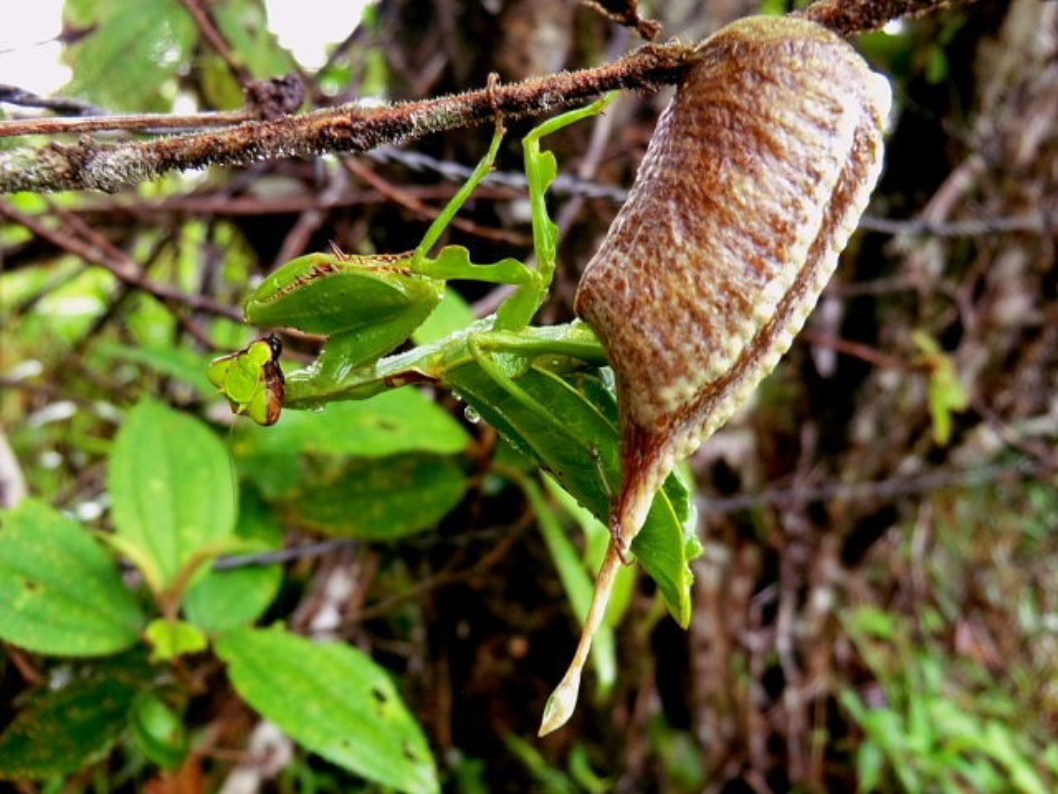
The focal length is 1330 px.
I'm wondering how far the green praying mantis at <471, 368> is from the mantis egg case at <729, 235>. No need to be exact. 27 mm
Please verify whether the lens is less than 70 mm from the green praying mantis at <471, 368>. No
If I'm looking through this camera, how far away is the mantis egg case at <729, 235>? No need to be exact. 104 mm
Point <638, 346> is how far from the camera? No need to be exact. 106 mm
Distance from point <622, 240> to point <301, 311>? No need to be exact. 29 mm
Kindly provide the distance between point <496, 386> and point <638, 346>. No need to be exact. 18 mm
